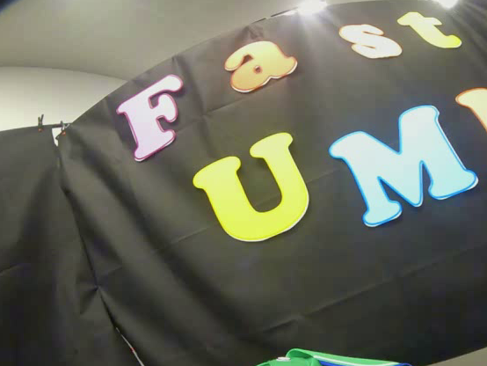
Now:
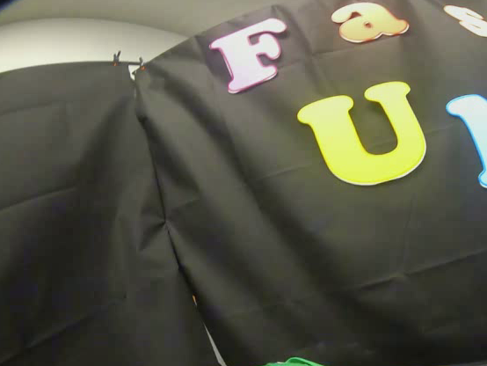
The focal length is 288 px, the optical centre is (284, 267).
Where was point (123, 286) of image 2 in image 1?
[73, 345]
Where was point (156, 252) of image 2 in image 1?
[94, 314]
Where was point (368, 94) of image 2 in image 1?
[254, 151]
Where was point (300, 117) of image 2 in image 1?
[195, 182]
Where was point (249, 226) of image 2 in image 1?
[164, 286]
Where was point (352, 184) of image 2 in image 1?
[245, 241]
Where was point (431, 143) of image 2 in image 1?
[314, 192]
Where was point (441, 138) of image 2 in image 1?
[325, 184]
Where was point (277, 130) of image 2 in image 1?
[177, 197]
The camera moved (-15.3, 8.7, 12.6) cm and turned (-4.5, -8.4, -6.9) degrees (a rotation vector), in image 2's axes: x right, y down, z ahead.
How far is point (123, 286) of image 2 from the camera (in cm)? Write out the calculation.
Same point in image 1: (73, 345)
Lens distortion: too large to triangulate
Estimated depth ≈ 64.6 cm
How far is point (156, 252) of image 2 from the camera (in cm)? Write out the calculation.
Same point in image 1: (94, 314)
Lens distortion: too large to triangulate
Estimated depth ≈ 71.4 cm
